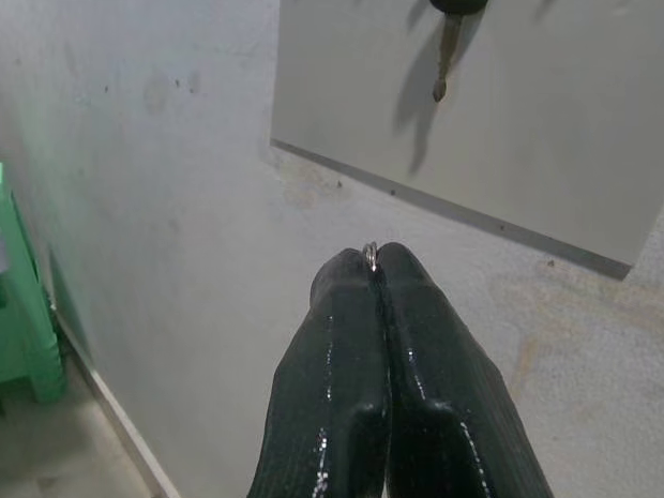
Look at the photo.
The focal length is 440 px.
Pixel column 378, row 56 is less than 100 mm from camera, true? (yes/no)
no
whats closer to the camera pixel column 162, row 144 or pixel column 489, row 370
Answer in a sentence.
Pixel column 489, row 370 sits closer.
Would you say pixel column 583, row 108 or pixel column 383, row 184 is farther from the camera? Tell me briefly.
Probably pixel column 383, row 184.
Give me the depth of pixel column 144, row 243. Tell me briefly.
Depth: 681 mm.
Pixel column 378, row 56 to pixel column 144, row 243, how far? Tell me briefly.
Around 524 mm.
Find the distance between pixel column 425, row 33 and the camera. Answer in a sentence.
I'd estimate 257 mm.
